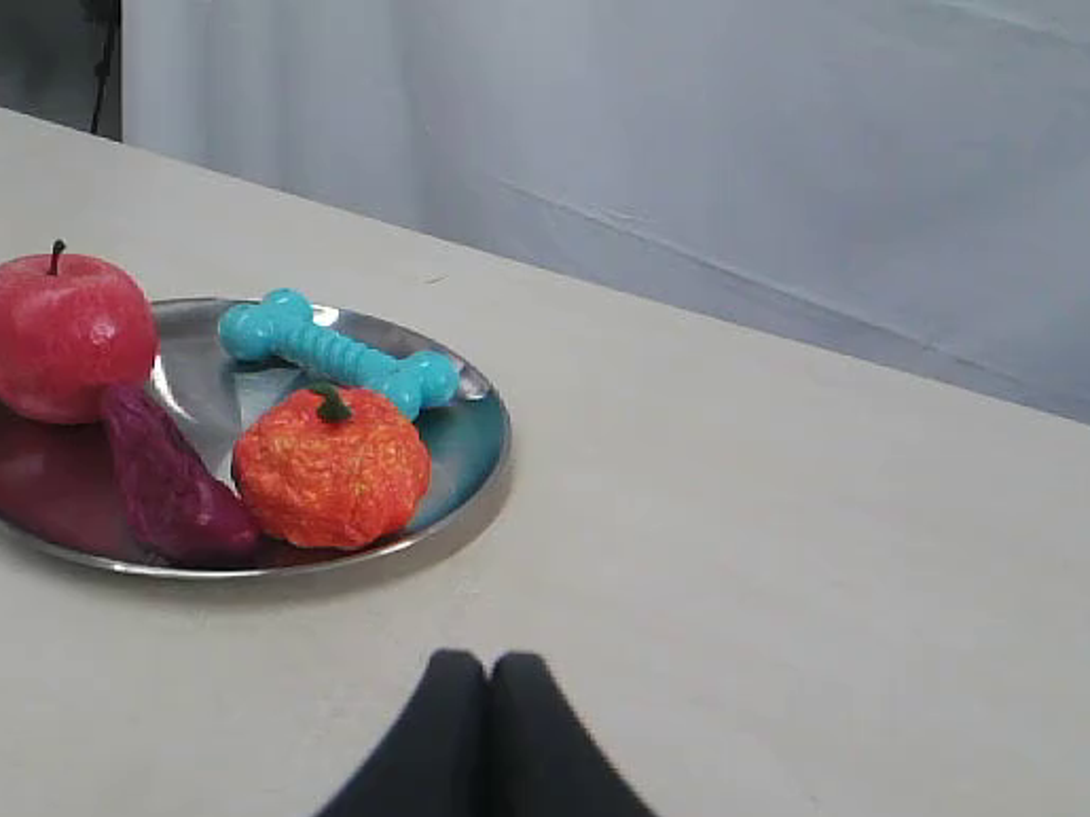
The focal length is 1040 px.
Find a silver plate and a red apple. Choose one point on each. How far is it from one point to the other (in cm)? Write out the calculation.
Silver plate: pixel (39, 477), depth ~ 45.8 cm
Red apple: pixel (58, 327), depth ~ 46.3 cm
Offset in the image plane ~ 6.7 cm
Depth offset = 46.3 - 45.8 = 0.5 cm
Total distance = sqrt(offset in the image plane**2 + depth offset**2) = sqrt(6.7**2 + 0.5**2) = 6.7 cm
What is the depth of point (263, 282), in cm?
68.2
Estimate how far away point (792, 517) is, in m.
0.501
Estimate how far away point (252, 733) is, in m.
0.353
